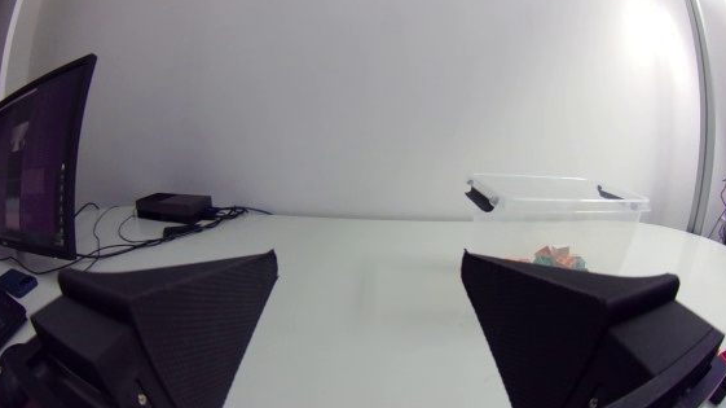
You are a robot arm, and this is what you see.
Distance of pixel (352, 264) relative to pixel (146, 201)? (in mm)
662 mm.
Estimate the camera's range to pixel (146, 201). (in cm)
71.1 cm.
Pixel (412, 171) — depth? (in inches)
30.8 in.
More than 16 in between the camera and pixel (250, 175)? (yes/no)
Yes.
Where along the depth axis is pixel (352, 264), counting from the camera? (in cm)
54.3 cm.
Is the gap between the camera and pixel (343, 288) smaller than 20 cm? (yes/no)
No.
